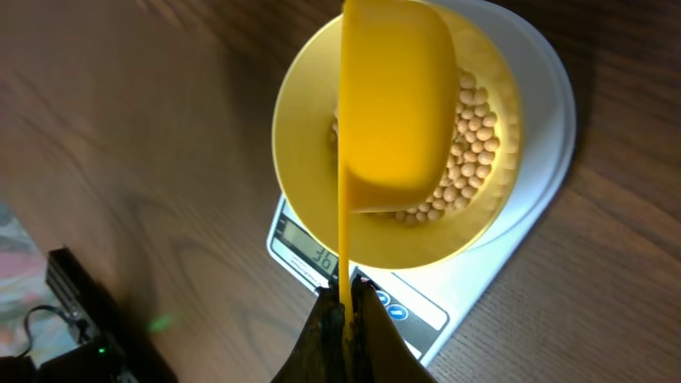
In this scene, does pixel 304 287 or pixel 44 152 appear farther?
pixel 44 152

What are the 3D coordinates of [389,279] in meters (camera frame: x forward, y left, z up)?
(0.227, -0.035, -0.059)

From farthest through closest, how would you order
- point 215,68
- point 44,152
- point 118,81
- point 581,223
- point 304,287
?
point 44,152 → point 118,81 → point 215,68 → point 304,287 → point 581,223

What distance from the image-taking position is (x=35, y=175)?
55.3cm

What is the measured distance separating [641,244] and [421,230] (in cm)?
11.1

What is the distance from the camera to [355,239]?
6.91 inches

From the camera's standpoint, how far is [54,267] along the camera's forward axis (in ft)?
1.67

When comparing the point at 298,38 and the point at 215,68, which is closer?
the point at 298,38

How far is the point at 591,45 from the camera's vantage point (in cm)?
17.6

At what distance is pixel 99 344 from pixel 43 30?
0.44 metres

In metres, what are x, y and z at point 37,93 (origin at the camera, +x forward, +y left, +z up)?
(0.516, 0.452, 0.146)

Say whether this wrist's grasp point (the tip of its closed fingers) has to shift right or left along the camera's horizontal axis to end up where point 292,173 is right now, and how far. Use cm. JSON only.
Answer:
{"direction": "left", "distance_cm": 2.4}

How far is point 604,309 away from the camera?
185mm

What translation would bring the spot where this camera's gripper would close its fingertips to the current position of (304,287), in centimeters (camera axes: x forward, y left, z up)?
(19.8, 2.7, -4.8)

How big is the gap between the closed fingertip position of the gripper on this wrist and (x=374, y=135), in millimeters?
50

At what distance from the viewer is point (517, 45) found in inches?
6.30

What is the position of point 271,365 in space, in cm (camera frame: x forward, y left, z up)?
(32.3, 6.1, -16.5)

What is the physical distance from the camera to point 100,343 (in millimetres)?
432

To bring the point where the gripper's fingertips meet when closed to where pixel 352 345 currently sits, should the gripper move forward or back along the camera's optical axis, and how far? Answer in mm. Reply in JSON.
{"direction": "back", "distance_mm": 28}

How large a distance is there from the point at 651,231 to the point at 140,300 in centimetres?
49.5

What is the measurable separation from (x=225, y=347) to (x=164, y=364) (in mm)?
126

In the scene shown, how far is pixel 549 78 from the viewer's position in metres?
0.16

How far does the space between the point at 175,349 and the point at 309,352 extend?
1.374 ft

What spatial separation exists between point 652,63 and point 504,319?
0.16m

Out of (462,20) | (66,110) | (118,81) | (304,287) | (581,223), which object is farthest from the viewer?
(66,110)

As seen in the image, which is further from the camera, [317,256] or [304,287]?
[304,287]

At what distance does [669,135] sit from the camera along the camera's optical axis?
16.5 cm
